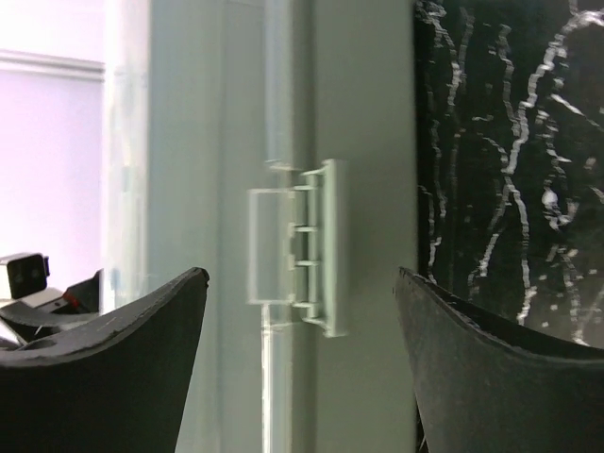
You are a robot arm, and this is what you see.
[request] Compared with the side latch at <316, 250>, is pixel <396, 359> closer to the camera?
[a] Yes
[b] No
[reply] b
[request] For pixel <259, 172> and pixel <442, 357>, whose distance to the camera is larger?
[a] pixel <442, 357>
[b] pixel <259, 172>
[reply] b
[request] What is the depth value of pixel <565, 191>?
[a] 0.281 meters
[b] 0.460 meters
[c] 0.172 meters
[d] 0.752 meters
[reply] c
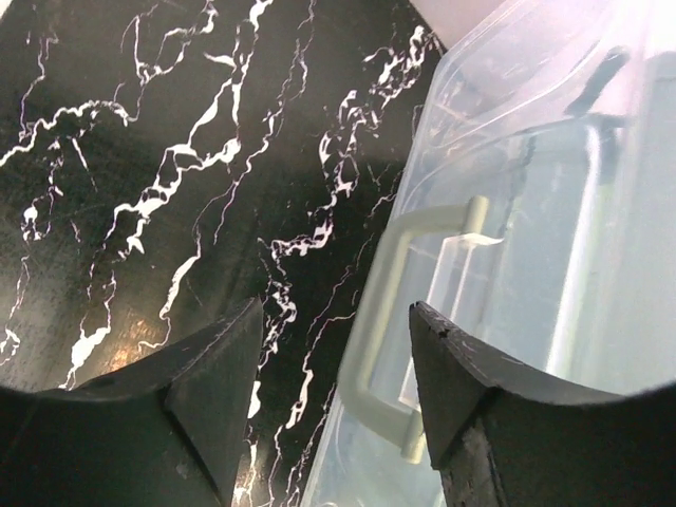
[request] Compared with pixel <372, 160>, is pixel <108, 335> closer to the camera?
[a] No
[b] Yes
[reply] b
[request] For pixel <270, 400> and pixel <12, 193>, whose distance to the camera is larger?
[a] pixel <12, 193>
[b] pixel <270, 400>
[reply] b
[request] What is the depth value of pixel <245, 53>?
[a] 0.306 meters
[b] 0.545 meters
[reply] a
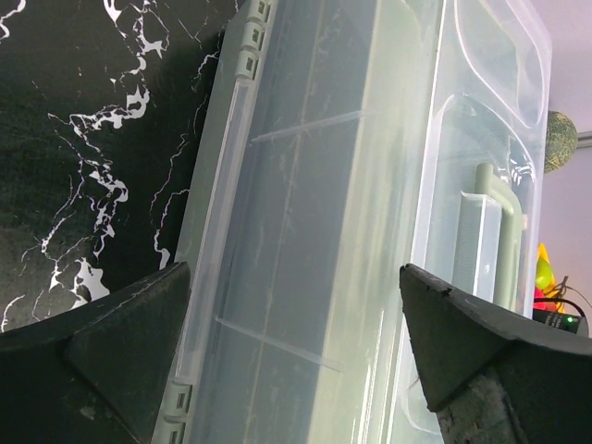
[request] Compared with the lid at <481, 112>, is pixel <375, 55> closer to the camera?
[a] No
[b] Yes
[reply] b
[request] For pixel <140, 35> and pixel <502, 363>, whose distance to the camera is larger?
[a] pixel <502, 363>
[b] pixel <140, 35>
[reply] b
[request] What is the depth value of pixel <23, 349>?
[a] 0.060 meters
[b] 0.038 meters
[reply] a
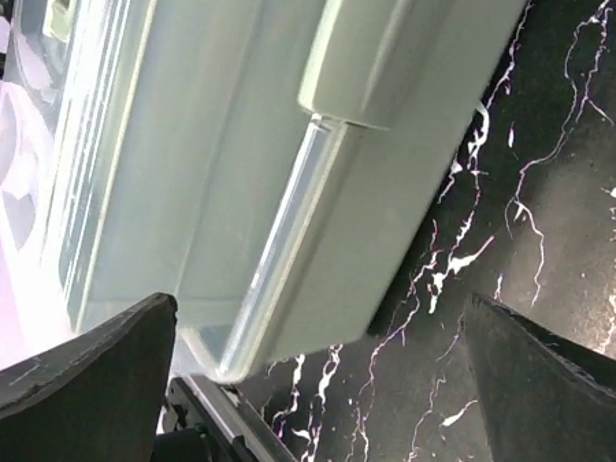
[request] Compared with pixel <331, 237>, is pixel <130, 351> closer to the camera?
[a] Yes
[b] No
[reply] a
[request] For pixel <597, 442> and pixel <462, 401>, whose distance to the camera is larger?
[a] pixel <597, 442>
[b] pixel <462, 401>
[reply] b
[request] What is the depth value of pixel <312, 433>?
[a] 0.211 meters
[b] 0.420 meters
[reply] b
